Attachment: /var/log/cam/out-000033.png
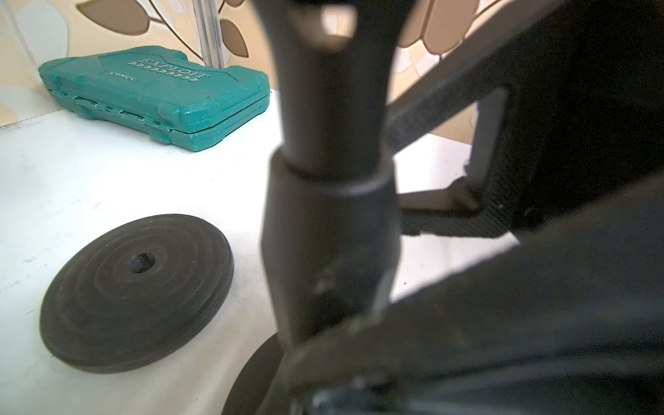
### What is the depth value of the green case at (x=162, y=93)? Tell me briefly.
It's about 11.0 inches away.

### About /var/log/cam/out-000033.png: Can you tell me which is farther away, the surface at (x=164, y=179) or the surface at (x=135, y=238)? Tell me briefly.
The surface at (x=164, y=179) is the more distant one.

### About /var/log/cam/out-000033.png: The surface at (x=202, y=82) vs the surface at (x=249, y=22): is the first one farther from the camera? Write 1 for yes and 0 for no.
0

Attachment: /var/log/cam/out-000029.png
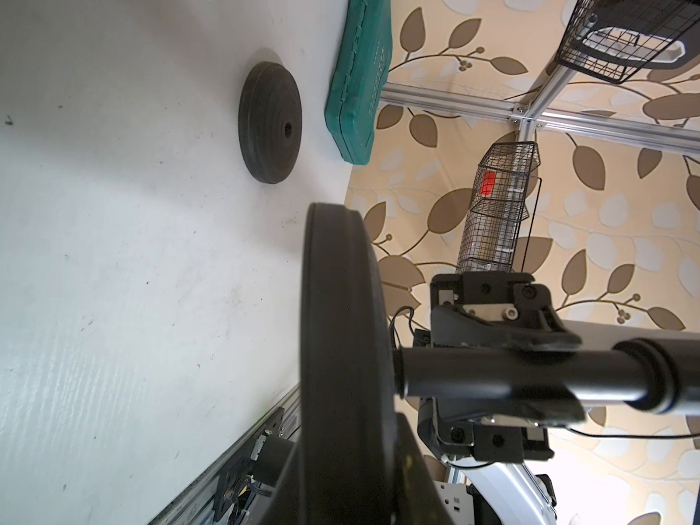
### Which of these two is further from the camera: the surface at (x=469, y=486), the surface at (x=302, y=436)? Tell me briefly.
The surface at (x=469, y=486) is deeper.

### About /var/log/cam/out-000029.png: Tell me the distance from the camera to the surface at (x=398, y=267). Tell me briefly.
30.5 inches from the camera.

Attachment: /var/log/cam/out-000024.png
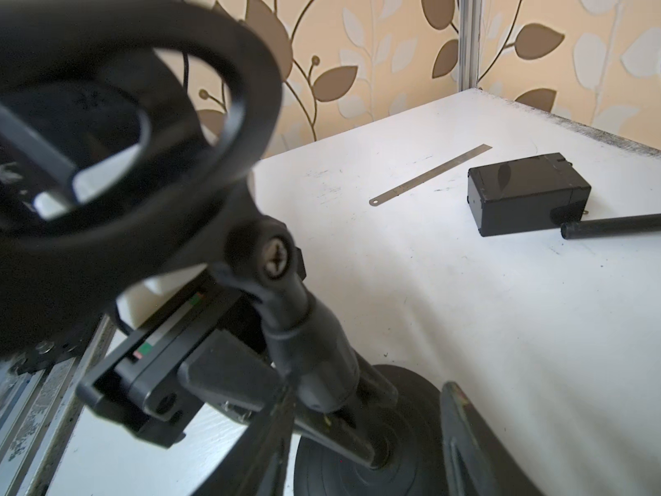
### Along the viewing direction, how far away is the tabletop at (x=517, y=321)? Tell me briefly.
8.5 inches.

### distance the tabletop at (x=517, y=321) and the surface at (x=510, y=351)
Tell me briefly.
Straight line: 1.1 inches.

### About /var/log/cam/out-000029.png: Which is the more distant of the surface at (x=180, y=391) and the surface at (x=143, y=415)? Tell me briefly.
Farther: the surface at (x=180, y=391)

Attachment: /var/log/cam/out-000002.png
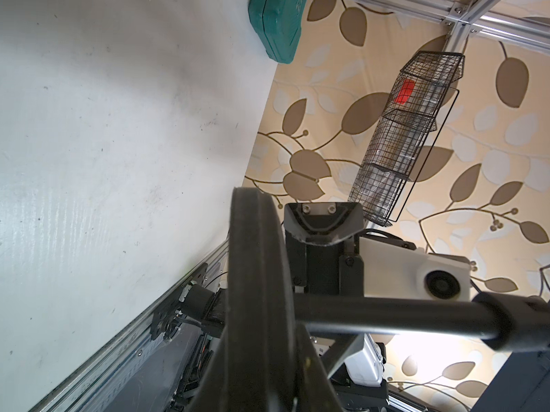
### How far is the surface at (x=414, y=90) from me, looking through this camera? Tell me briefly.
Estimated at 21.7 inches.

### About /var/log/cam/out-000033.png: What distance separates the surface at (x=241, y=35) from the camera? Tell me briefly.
Looks like 21.2 inches.

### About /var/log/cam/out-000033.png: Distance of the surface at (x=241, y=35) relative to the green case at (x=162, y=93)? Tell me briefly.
Just about 14.0 inches.

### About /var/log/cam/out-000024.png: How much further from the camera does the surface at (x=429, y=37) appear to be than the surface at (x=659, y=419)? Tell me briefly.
Around 17.3 inches deeper.

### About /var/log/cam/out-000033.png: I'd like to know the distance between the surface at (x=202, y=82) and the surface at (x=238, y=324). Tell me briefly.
I'd say 12.3 inches.

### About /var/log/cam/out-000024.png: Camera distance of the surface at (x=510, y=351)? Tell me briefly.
The depth is 7.9 inches.

